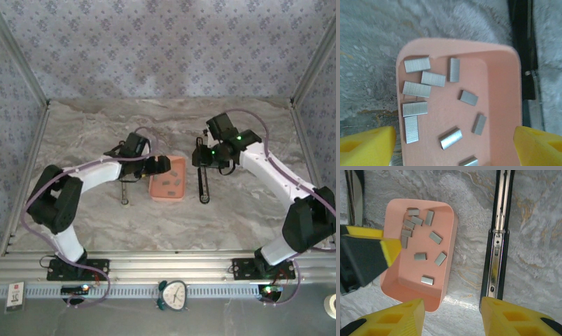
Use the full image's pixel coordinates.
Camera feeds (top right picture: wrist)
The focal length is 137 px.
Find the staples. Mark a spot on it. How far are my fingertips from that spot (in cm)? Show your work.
Where the fingertips would meet: at (454, 134), depth ≈ 9.3 cm
Staples: at (417, 89), depth ≈ 13.3 cm
Forward = object depth − fingertip depth = 13.3 − 9.3 = 4.0 cm
Right of the fingertips ≈ -3.6 cm
Down from the fingertips ≈ -2.9 cm
Straight-line distance = √(forward² + right² + down²) = √(4.0² + (-3.6)² + (-2.9)²) = 6.1 cm
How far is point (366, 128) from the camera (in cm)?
11.6
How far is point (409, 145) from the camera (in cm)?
13.4
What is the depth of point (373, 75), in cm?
11.8
